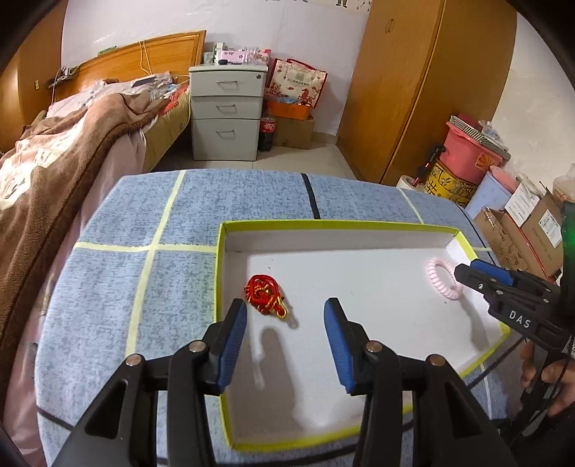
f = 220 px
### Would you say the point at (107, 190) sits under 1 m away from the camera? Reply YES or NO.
YES

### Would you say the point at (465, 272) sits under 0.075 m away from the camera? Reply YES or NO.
NO

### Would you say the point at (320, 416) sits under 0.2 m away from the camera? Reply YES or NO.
YES

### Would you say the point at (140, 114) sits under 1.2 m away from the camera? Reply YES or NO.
YES

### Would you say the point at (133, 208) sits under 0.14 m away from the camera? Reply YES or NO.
NO

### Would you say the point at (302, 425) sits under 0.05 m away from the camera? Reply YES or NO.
NO

